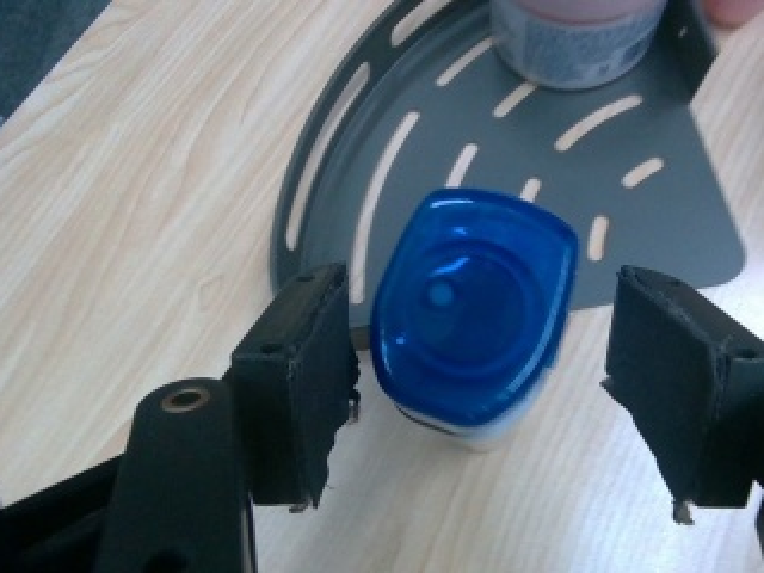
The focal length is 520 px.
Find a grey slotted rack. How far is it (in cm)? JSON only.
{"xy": [404, 127], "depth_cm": 29.4}
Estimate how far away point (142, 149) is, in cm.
31.0
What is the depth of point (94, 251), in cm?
29.0
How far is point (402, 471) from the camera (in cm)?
23.7
